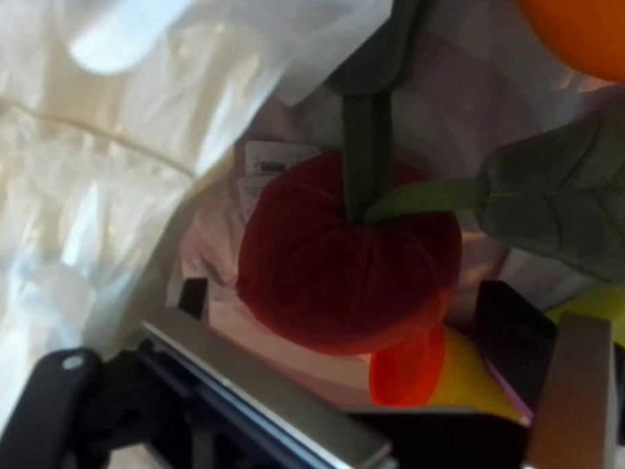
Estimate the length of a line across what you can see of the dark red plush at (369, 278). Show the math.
Real size: about 8.1 cm
Opposite edges: (258, 202), (440, 326)
Size in the image = sqrt((440 - 258)^2 + (326 - 202)^2) = 220 px
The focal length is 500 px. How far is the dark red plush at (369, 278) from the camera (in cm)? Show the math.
Depth = focal length * real size / size in the image = 500 * 8.1 / 220 = 18.4 cm
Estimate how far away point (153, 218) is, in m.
0.123
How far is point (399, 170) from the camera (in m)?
0.188
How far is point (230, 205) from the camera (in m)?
0.233
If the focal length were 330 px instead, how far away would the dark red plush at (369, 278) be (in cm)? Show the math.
Depth = focal length * real size / size in the image = 330 * 8.1 / 220 = 12.2 cm
